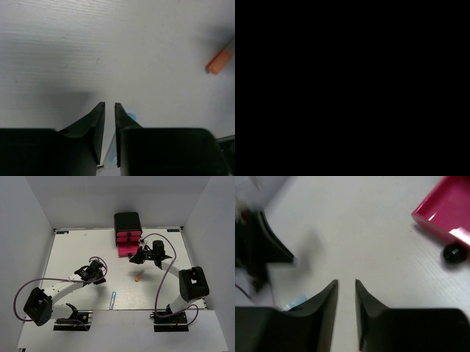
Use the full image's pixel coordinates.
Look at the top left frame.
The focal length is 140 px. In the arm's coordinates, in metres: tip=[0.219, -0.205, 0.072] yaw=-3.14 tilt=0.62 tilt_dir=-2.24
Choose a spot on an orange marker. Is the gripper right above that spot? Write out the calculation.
Orange marker: at (219, 62)
Spot straight below the gripper: (93, 85)
Gap right in the image: about 0.230 m
Gap up in the image: about 0.017 m
Image right, in the arm's axes = (cos(yaw), sin(yaw)) = (cos(-3.14), sin(-3.14)) = (-1.000, -0.002)
Image up, in the arm's axes = (-sin(yaw), cos(yaw)) = (0.002, -1.000)
Move = gap right * image right + gap up * image up = 0.230 * (-1.000, -0.002) + 0.017 * (0.002, -1.000) = (-0.230, -0.017) m
New position = tip + move = (0.219, -0.205) + (-0.230, -0.017) = (-0.011, -0.222) m
Length of the move = sqrt((-0.230)^2 + (-0.017)^2) = 0.231 m
Lined up (within 0.02 m)? 0.231 >= 0.02, so no
